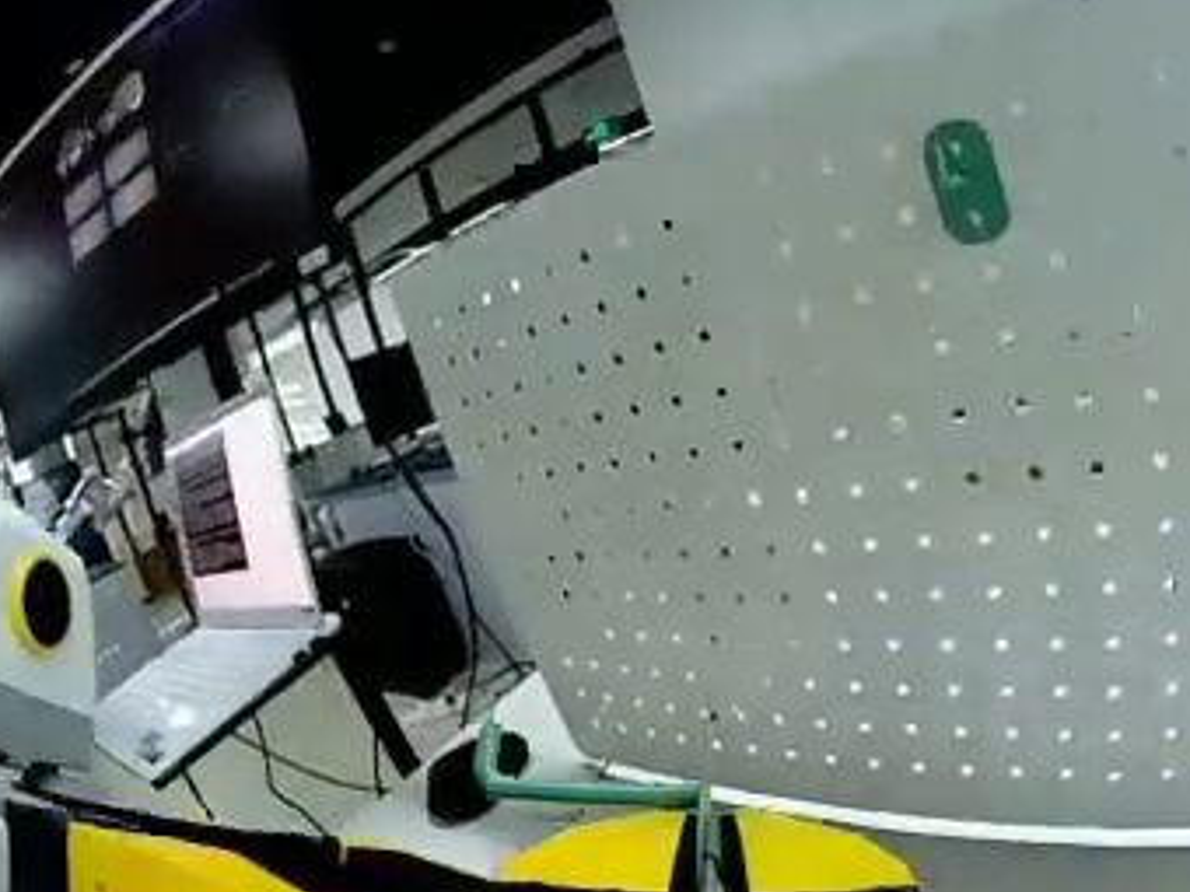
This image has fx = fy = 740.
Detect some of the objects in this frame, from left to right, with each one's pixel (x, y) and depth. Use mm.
- laptop: [260, 620]; 703 mm
- black office chair: [404, 634]; 2493 mm
- green plastic tag: [960, 162]; 233 mm

